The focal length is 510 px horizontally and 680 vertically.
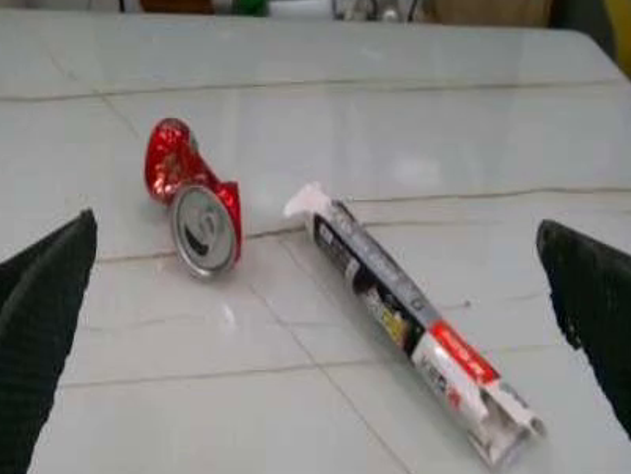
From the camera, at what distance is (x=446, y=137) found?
0.55 meters

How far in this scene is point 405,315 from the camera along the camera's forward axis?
0.32m

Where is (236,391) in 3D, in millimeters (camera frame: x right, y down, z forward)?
(-48, 69, 303)

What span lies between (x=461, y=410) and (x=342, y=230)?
0.13m

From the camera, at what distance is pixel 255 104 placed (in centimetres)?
59.3

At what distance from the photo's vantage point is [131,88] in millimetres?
624

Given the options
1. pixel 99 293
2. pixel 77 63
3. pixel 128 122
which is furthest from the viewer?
pixel 77 63

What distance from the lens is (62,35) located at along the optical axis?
0.78 meters

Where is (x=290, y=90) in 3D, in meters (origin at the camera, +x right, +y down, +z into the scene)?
(-0.033, -0.137, 0.625)

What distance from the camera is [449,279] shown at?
1.260 ft

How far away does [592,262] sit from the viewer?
106 millimetres

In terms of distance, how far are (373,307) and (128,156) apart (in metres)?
0.30

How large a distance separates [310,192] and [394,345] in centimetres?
11.6

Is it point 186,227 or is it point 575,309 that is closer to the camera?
point 575,309

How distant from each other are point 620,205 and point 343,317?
0.27 meters

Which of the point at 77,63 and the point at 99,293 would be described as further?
the point at 77,63

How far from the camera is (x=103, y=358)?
315mm

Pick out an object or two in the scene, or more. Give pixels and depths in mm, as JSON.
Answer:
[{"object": "crushed red can", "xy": [191, 192], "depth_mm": 355}, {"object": "thin stick-like wrapper", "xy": [408, 306], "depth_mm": 317}]
